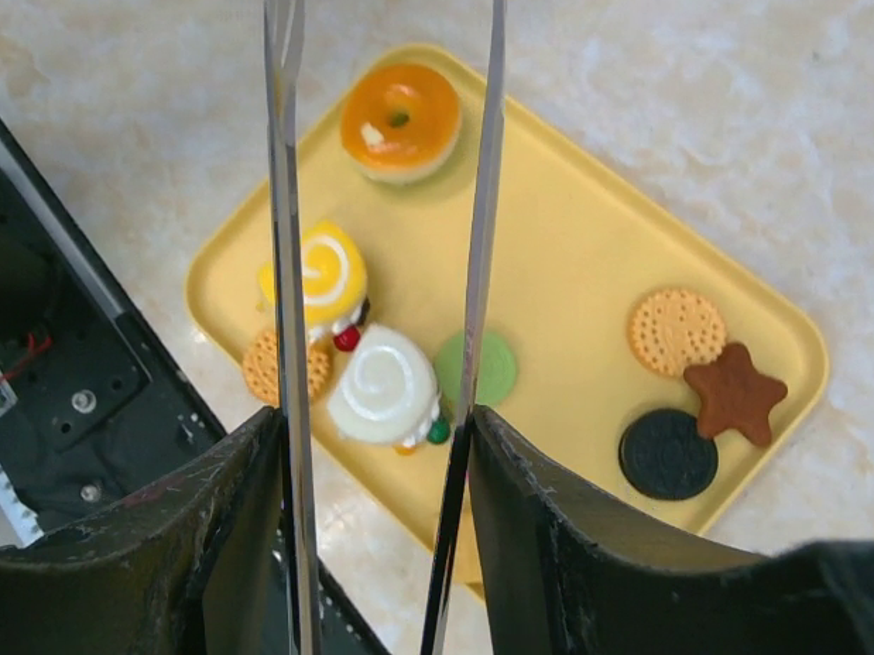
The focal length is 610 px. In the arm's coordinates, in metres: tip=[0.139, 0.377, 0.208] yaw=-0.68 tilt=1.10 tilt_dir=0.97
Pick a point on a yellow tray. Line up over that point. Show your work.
Yellow tray: pixel (585, 244)
Where the gripper would land: (432, 449)
Offset right in the picture: about 0.087 m
Offset up in the picture: about 0.112 m
Picture right, in the arm's axes = (cos(yaw), sin(yaw)) = (cos(-0.68), sin(-0.68)) = (0.778, -0.629)
Picture up, in the arm's axes = (-sin(yaw), cos(yaw)) = (0.629, 0.778)
Move = offset right * picture right + offset up * picture up = 0.087 * (0.778, -0.629) + 0.112 * (0.629, 0.778) = (0.138, 0.032) m
Target = tip + move = (0.139, 0.377) + (0.138, 0.032) = (0.277, 0.409) m
Length of the move = sqrt(0.138^2 + 0.032^2) = 0.142 m
Lined up to begin with (within 0.02 m)? 0.142 >= 0.02, so no
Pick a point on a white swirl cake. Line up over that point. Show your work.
White swirl cake: pixel (384, 386)
Where the gripper would land: (432, 449)
Offset right in the picture: about -0.022 m
Offset up in the picture: about 0.030 m
Picture right, in the arm's axes = (cos(yaw), sin(yaw)) = (cos(-0.68), sin(-0.68)) = (0.778, -0.629)
Picture up, in the arm's axes = (-sin(yaw), cos(yaw)) = (0.629, 0.778)
Move = offset right * picture right + offset up * picture up = -0.022 * (0.778, -0.629) + 0.030 * (0.629, 0.778) = (0.002, 0.037) m
Target = tip + move = (0.139, 0.377) + (0.002, 0.037) = (0.141, 0.414) m
Length of the move = sqrt(0.002^2 + 0.037^2) = 0.037 m
Lined up to begin with (within 0.02 m)? 0.037 >= 0.02, so no
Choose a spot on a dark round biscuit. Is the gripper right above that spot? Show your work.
Dark round biscuit: pixel (669, 453)
Where the gripper would land: (432, 449)
Offset right in the picture: about 0.120 m
Offset up in the picture: about -0.003 m
Picture right, in the arm's axes = (cos(yaw), sin(yaw)) = (cos(-0.68), sin(-0.68)) = (0.778, -0.629)
Picture up, in the arm's axes = (-sin(yaw), cos(yaw)) = (0.629, 0.778)
Move = offset right * picture right + offset up * picture up = 0.120 * (0.778, -0.629) + (-0.003) * (0.629, 0.778) = (0.091, -0.078) m
Target = tip + move = (0.139, 0.377) + (0.091, -0.078) = (0.230, 0.299) m
Length of the move = sqrt(0.091^2 + (-0.078)^2) = 0.120 m
Lined up (within 0.02 m)? 0.120 >= 0.02, so no
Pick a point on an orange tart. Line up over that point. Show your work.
Orange tart: pixel (401, 120)
Where the gripper would land: (432, 449)
Offset right in the picture: about -0.013 m
Offset up in the picture: about 0.178 m
Picture right, in the arm's axes = (cos(yaw), sin(yaw)) = (cos(-0.68), sin(-0.68)) = (0.778, -0.629)
Picture up, in the arm's axes = (-sin(yaw), cos(yaw)) = (0.629, 0.778)
Move = offset right * picture right + offset up * picture up = -0.013 * (0.778, -0.629) + 0.178 * (0.629, 0.778) = (0.102, 0.147) m
Target = tip + move = (0.139, 0.377) + (0.102, 0.147) = (0.241, 0.524) m
Length of the move = sqrt(0.102^2 + 0.147^2) = 0.179 m
Lined up to begin with (within 0.02 m)? 0.179 >= 0.02, so no
